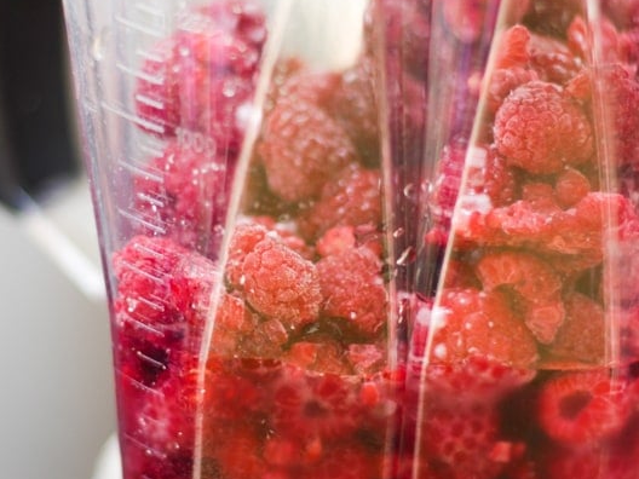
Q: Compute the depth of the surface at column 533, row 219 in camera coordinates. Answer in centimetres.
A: The camera is 32.8 centimetres from the surface at column 533, row 219.
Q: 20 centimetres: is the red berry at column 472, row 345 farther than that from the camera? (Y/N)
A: Y
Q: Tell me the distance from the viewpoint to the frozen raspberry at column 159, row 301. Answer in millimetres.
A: The camera is 343 millimetres from the frozen raspberry at column 159, row 301.
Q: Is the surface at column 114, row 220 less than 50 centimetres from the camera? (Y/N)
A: Y
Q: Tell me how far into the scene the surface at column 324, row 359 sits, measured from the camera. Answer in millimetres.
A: The camera is 337 millimetres from the surface at column 324, row 359.
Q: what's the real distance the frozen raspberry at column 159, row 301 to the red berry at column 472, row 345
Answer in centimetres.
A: Straight line: 5.5 centimetres.
